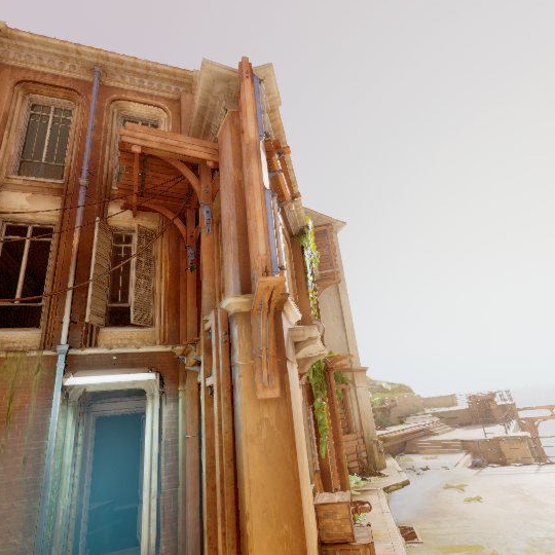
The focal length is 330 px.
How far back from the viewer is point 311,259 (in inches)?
452

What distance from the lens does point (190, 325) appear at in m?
7.44

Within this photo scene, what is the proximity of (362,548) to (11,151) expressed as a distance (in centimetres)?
1124

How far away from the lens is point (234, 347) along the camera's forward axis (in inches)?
183

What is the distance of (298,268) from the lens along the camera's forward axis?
10.9 metres

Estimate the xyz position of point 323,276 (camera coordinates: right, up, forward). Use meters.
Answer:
(2.32, -0.01, 16.50)

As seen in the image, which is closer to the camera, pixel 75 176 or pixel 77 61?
pixel 75 176

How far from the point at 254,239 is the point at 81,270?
16.9 ft

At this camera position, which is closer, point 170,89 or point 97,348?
point 97,348

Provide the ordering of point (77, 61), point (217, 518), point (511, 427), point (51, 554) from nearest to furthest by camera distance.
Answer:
point (217, 518) → point (51, 554) → point (77, 61) → point (511, 427)

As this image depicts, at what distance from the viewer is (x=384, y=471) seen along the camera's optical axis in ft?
45.6

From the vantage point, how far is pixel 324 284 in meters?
16.2

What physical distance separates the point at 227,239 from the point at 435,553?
7651 mm

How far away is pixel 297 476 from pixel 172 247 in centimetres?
622

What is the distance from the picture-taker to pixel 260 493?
153 inches

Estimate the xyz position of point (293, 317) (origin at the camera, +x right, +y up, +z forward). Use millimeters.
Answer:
(277, -684, 5565)

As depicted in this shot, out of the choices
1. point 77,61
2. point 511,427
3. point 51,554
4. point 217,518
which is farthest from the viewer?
point 511,427

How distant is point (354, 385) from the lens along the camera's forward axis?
15.6m

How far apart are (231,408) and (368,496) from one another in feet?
29.2

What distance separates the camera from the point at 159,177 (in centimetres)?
766

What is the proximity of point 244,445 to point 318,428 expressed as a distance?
562 centimetres

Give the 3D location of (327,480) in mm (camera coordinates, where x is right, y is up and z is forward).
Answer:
(1343, -5451, 8563)

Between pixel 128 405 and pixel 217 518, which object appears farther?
pixel 128 405
